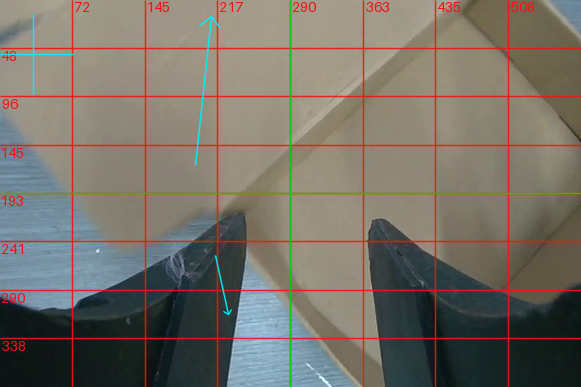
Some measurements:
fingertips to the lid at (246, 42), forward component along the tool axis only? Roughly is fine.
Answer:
132 mm
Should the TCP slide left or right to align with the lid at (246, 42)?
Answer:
left
